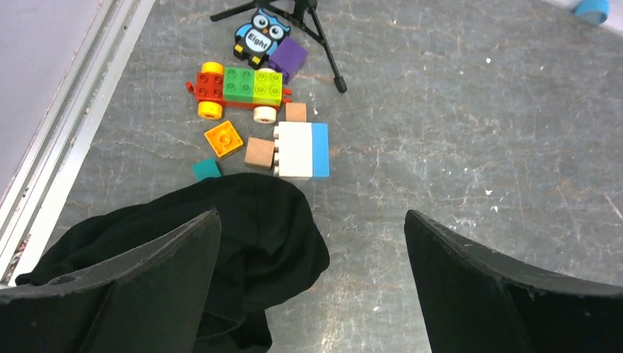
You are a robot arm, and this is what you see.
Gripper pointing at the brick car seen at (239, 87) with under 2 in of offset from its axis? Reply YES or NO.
NO

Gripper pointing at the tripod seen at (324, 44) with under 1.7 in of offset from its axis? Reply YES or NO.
NO

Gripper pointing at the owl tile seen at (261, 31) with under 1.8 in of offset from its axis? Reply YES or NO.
NO

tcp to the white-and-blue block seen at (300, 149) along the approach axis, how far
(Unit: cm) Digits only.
17.7

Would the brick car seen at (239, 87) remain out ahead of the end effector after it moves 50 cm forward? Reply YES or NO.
NO

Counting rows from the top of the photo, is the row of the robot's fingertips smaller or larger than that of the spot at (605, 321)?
smaller

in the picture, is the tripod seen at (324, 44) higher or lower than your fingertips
higher

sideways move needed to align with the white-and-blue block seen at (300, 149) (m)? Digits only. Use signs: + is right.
-0.015

